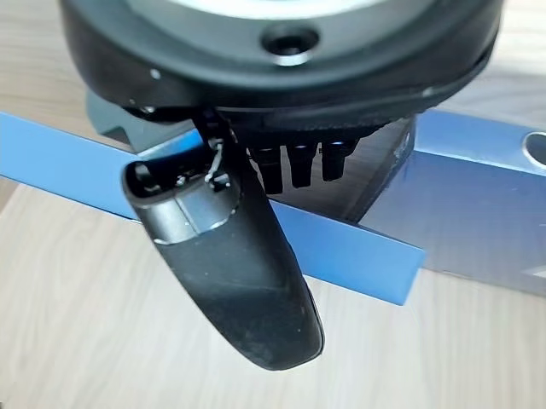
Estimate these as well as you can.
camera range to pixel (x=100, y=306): 12.0 in.
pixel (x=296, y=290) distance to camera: 2.8 in.
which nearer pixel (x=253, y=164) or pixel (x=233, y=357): Pixel (x=253, y=164).
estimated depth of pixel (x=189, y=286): 2.4 in.
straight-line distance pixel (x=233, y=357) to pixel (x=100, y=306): 6.7 in.
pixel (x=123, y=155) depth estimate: 5.5 in.
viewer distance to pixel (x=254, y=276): 2.5 in.
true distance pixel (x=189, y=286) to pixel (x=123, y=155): 4.3 in.
